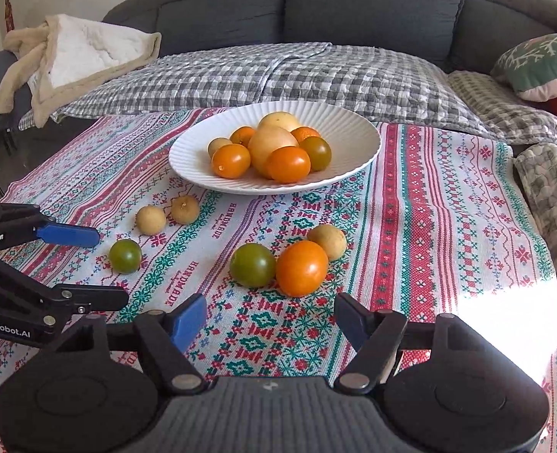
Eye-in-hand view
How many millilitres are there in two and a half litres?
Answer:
2,500 millilitres
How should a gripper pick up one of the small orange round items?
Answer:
Close the fingers gently around its sides so that it is not squashed and does not roll away.
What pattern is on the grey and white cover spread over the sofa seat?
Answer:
Checked
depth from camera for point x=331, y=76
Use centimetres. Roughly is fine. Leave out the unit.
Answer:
41
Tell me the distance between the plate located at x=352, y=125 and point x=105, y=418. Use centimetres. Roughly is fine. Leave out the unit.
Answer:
32
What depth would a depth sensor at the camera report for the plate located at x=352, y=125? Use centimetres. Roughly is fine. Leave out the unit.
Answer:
30
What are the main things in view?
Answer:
A white plate of small round fruits or vegetables, more of them on a patterned cloth, black gripper parts, and a sofa with covers and a cushion.
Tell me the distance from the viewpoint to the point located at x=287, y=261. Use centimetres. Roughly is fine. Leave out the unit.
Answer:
17
